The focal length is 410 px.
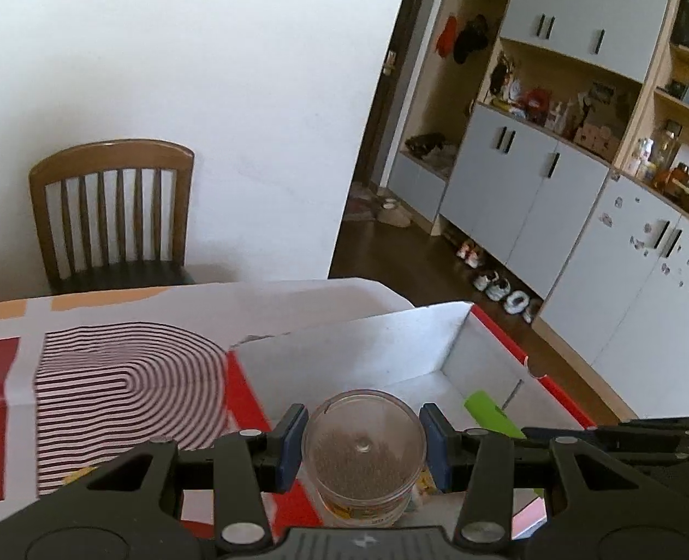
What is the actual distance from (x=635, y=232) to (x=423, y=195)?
156.1cm

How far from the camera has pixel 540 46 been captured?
1.791 meters

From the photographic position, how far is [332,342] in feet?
1.211

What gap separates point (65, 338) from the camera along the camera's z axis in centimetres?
39.5

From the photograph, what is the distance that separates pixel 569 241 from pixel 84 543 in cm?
214.0

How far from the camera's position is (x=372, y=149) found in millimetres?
3084

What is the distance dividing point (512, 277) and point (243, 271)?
1.608m

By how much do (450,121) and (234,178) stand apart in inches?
88.36

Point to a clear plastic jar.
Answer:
(364, 457)

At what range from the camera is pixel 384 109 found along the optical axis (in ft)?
9.625

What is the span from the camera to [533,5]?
1758mm

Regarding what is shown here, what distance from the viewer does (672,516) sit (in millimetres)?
44

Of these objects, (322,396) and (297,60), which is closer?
(322,396)

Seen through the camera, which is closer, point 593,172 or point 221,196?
point 221,196

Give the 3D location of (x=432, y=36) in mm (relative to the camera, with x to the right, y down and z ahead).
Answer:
(609, -1774, 2542)

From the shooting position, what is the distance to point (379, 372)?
435 mm

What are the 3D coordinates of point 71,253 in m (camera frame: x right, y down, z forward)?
(-0.757, -0.088, 0.953)

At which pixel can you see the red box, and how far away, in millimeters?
[499,342], 414 millimeters

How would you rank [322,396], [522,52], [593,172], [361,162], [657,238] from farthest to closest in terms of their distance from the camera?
1. [361,162]
2. [522,52]
3. [593,172]
4. [657,238]
5. [322,396]

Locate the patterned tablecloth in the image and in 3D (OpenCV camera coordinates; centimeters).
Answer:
(112, 377), at (-23.7, 9.4, 35.9)
